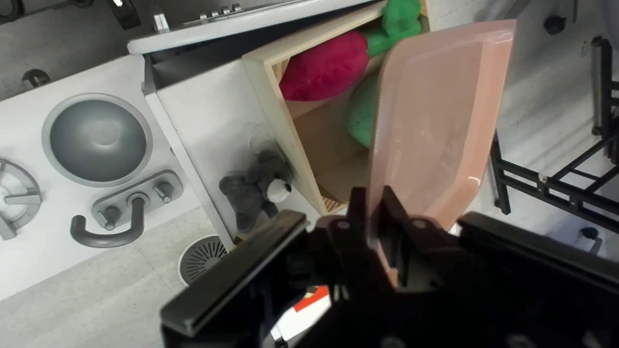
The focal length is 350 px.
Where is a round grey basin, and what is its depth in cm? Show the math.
Position in the image: (97, 138)
Edge pixels: (97, 94), (97, 186)
Size in pixels = 186 - 94 = 92 px
True size ≈ 15.7 cm
Distance from the camera = focal length * true size / size in pixels = 350 * 15.7 / 92 = 59.7 cm
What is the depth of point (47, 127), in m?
0.564
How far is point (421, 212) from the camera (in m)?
0.207
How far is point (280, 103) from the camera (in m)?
0.235
